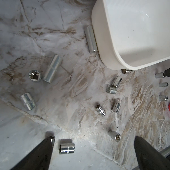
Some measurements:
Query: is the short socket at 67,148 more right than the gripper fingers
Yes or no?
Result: no
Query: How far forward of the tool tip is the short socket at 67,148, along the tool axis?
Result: The short socket at 67,148 is 4.4cm ahead.
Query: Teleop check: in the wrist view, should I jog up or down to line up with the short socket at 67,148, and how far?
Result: 7.8cm down relative to the gripper axis.
